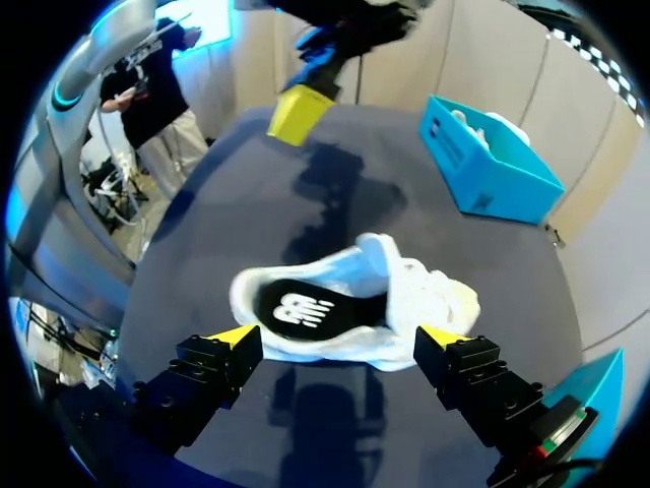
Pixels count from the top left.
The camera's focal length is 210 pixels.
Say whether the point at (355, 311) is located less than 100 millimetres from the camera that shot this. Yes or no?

no

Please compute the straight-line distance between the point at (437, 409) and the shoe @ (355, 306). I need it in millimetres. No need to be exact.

My estimate is 182 millimetres.

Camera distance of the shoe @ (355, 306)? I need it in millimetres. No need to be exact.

Somewhere near 225 millimetres.

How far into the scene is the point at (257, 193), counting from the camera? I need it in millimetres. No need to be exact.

The depth is 387 millimetres.

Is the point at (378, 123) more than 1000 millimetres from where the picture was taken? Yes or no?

no

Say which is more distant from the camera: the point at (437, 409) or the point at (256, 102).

I'd go with the point at (256, 102).

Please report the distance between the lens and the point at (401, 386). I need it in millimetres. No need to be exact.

The point at (401, 386) sits about 218 millimetres away.

